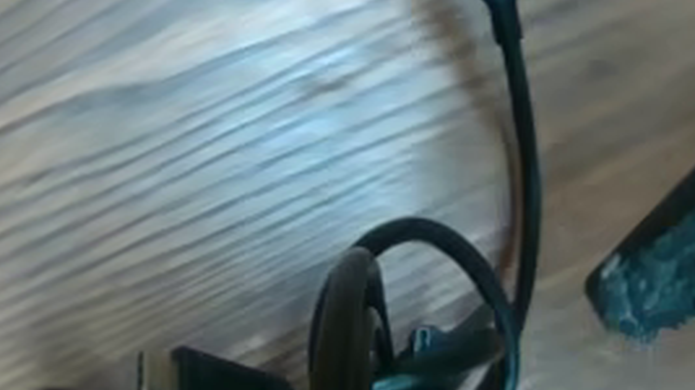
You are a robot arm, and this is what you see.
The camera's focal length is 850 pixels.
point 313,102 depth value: 22.9 centimeters
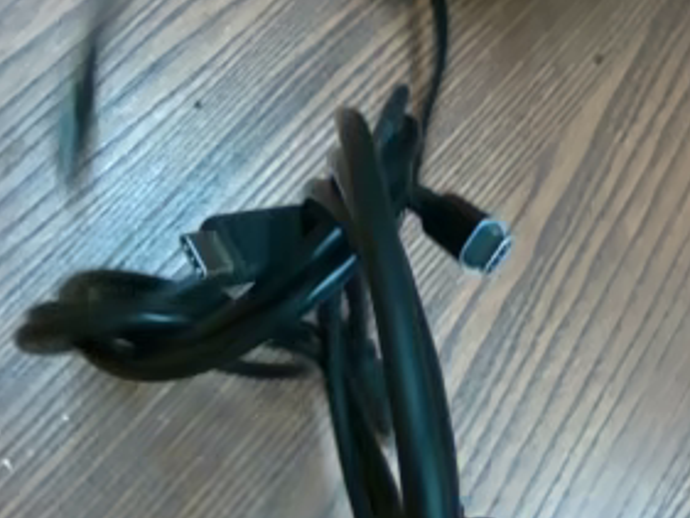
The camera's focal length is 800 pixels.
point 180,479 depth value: 26.0 centimeters
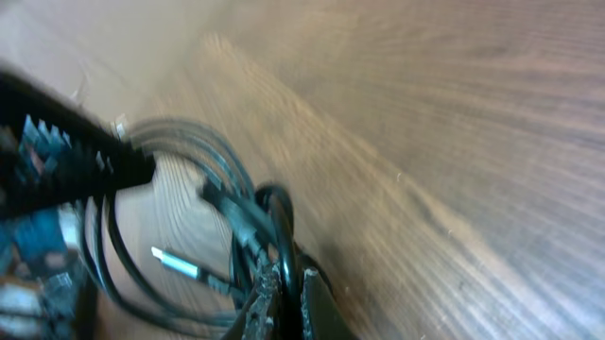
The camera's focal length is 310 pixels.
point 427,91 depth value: 24.8 centimeters
